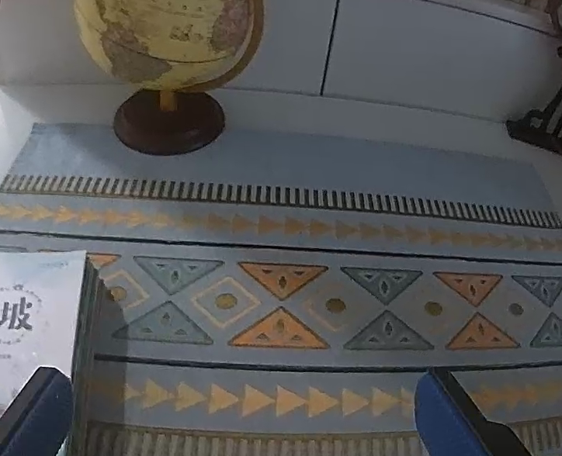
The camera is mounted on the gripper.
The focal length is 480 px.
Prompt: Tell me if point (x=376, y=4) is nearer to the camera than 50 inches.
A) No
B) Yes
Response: B) Yes

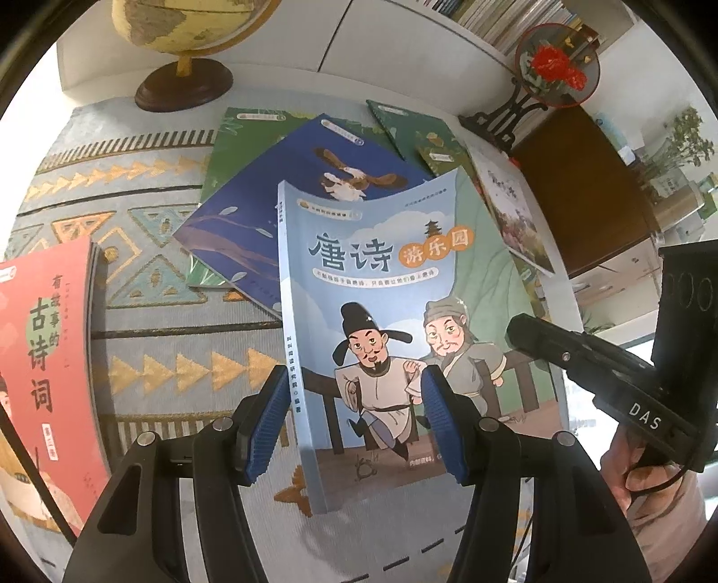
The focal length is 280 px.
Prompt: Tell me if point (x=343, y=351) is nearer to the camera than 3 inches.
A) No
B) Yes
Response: A) No

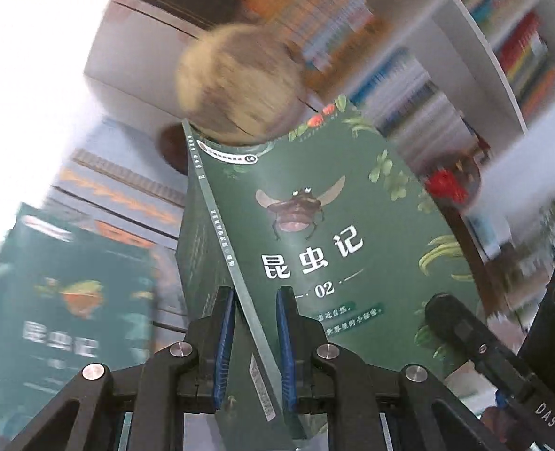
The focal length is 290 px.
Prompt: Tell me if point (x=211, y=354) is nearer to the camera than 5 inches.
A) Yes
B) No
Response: A) Yes

